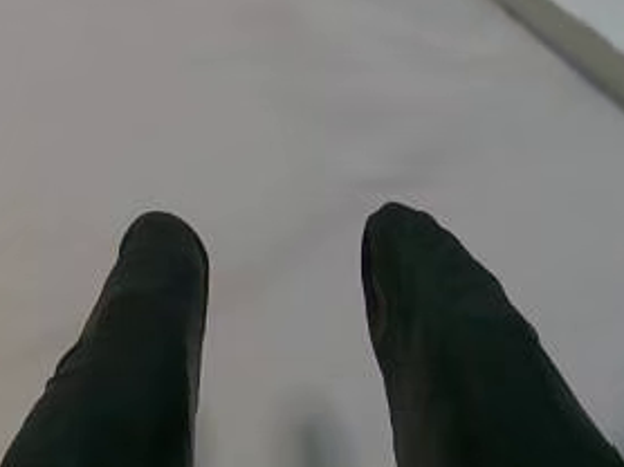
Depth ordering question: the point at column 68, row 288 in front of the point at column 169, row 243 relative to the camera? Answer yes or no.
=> No
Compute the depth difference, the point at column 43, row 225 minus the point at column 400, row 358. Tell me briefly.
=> Around 5.9 inches deeper.
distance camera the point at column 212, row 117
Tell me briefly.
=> Depth: 10.0 inches.
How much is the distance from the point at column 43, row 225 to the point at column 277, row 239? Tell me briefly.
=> About 2.4 inches apart.
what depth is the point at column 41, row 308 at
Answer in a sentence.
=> The depth is 8.9 inches.
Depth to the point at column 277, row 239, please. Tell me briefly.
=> 9.4 inches from the camera.
